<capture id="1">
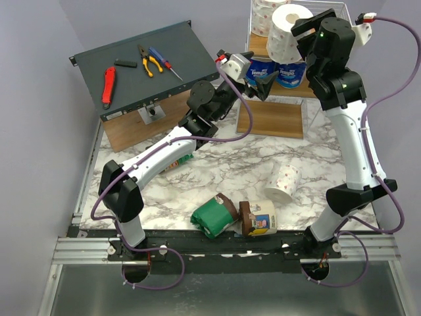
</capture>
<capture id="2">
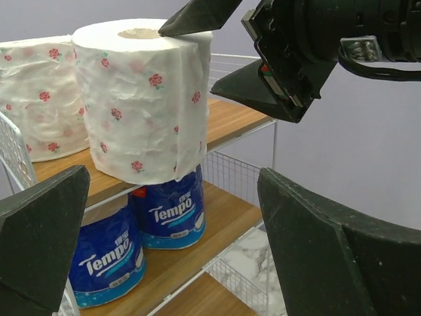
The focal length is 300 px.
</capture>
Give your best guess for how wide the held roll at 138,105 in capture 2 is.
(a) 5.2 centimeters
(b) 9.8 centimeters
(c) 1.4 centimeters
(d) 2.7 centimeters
b

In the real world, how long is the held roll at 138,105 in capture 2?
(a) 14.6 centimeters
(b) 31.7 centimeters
a

